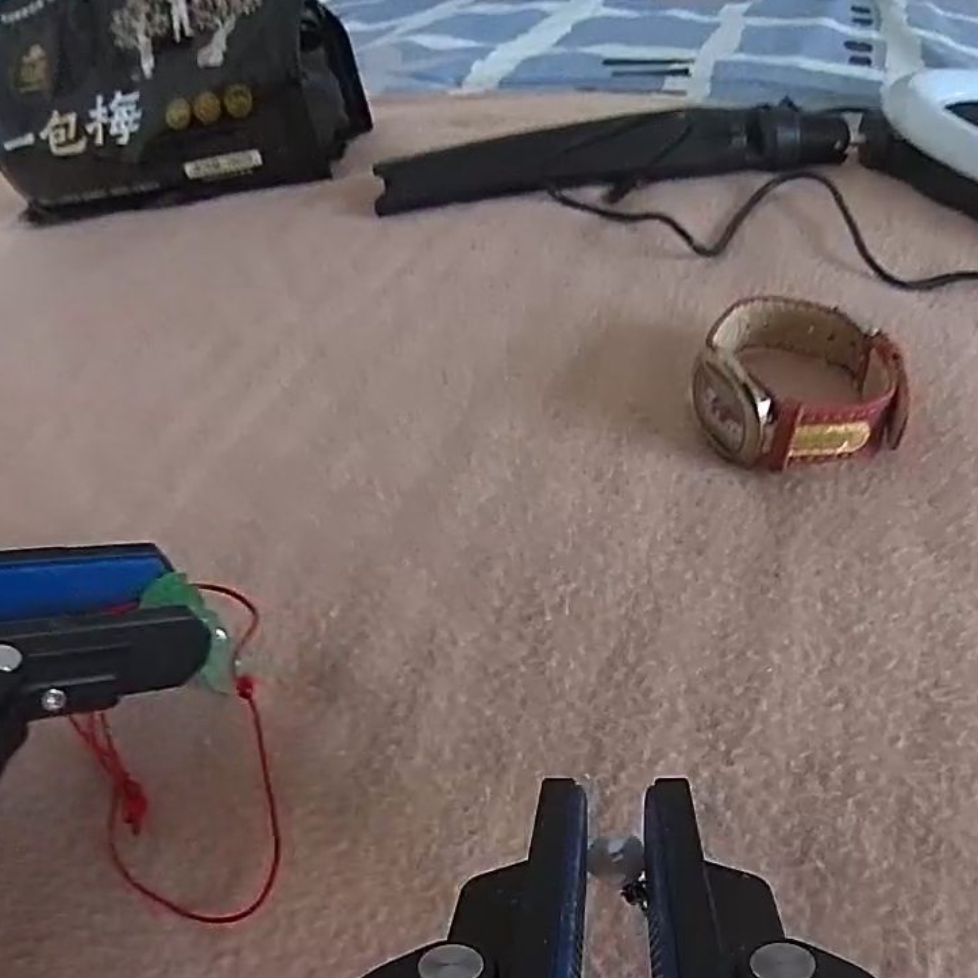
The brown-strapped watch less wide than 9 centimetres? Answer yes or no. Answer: Yes.
